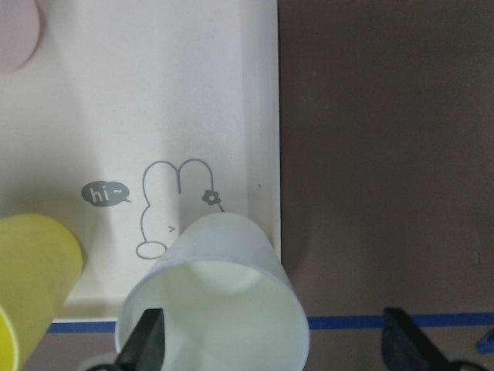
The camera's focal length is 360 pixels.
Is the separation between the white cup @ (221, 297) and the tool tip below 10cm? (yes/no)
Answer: Yes
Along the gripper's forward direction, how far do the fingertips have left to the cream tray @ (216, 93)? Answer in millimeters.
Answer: Only counting the approach direction, the cream tray @ (216, 93) is forward of the fingertip plane by 49mm.
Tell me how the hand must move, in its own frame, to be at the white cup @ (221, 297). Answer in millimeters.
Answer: The TCP reaches the white cup @ (221, 297) after a tool-frame translation of 31mm to the left, 21mm down and 66mm forward.
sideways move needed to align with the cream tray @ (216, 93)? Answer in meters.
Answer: To line the gripper up with the cream tray @ (216, 93), it needs to move 0.031m to the left.
